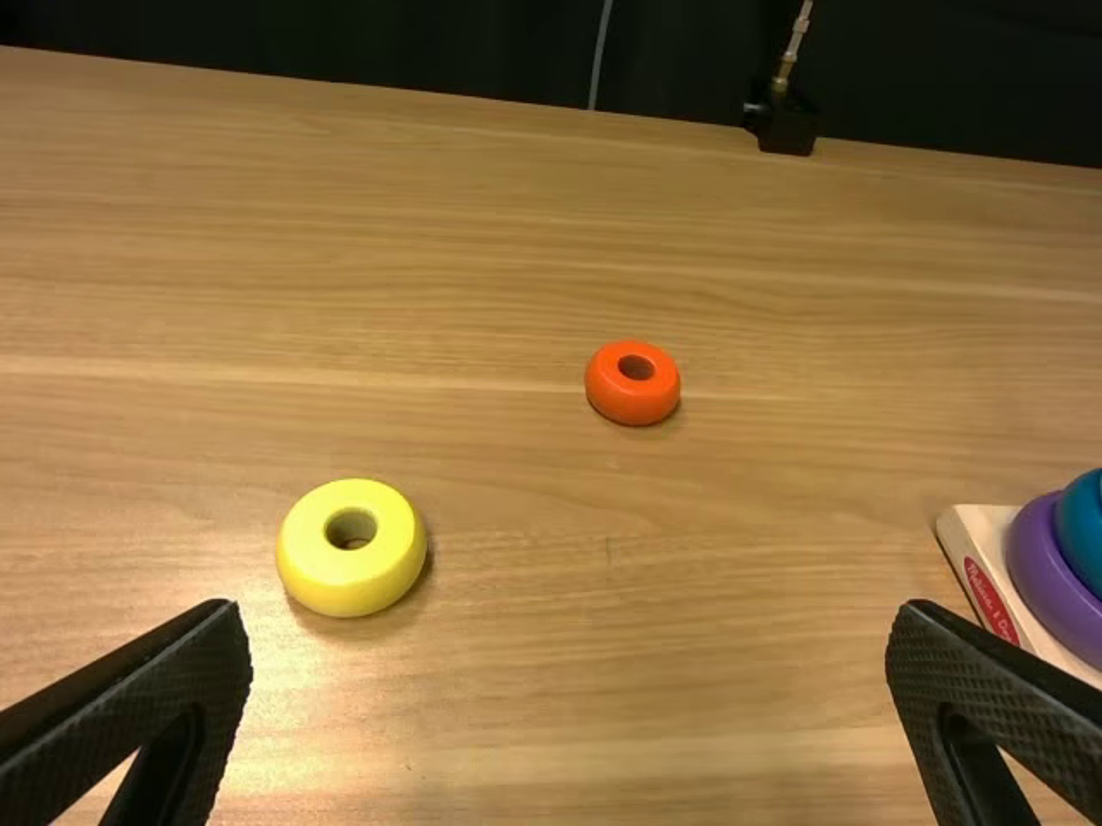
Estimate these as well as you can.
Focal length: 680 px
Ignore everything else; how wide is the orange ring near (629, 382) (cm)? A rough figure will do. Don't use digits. four centimetres
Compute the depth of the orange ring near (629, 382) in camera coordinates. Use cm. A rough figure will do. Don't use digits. twenty-nine centimetres
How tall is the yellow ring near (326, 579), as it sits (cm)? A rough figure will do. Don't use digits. two centimetres
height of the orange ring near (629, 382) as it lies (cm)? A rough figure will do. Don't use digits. two centimetres
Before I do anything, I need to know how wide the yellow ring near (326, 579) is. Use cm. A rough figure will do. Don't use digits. five centimetres
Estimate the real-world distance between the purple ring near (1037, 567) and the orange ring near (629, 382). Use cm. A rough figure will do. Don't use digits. sixteen centimetres
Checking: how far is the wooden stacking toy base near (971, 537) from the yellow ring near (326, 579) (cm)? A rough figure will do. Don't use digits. twenty-four centimetres
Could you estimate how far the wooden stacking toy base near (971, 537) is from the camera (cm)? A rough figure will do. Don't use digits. twenty-six centimetres
